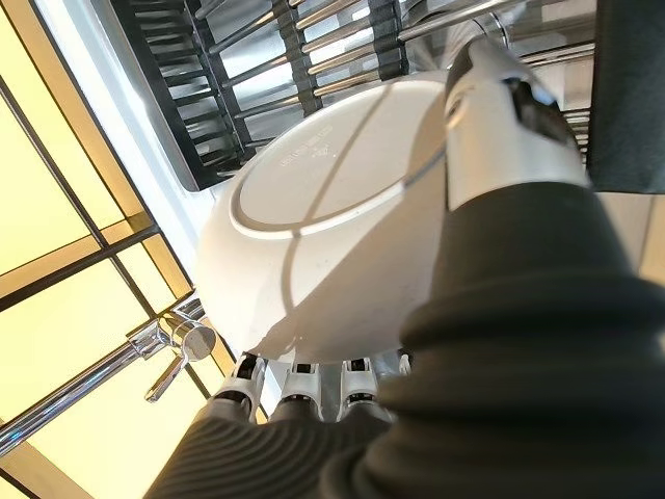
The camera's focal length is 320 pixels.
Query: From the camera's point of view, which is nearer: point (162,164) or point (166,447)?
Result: point (162,164)
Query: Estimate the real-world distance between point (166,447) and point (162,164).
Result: 42.7cm
